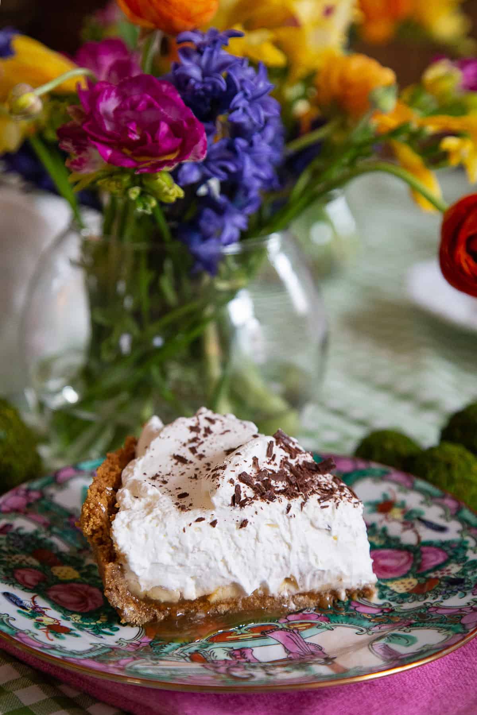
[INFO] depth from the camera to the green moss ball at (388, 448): 24.0 in
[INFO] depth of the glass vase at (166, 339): 23.9 in
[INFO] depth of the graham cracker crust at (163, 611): 19.3 in
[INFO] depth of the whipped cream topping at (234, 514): 19.0 in
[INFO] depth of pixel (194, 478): 19.9 in
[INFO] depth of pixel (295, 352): 25.7 in
